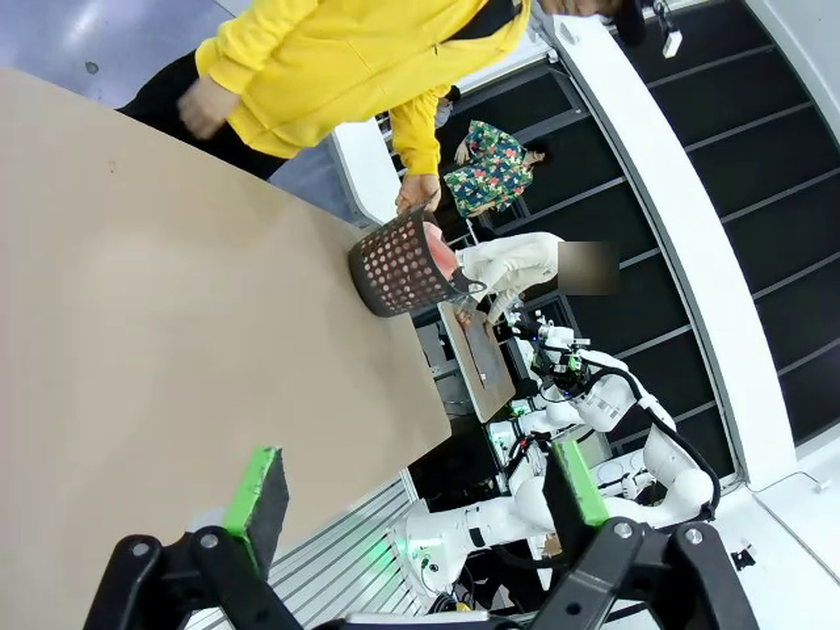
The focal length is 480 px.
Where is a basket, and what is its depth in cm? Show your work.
Location: (398, 278)
Edges: (380, 227), (416, 307)
Apparent span = sqrt((416 - 380)^2 + (307 - 227)^2) = 88 px
Actual span: about 19.5 cm
Depth = focal length * actual span / apparent span = 480 * 19.5 / 88 = 106.4 cm
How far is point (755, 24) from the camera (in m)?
3.725
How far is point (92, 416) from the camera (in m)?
0.357
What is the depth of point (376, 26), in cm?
69.3
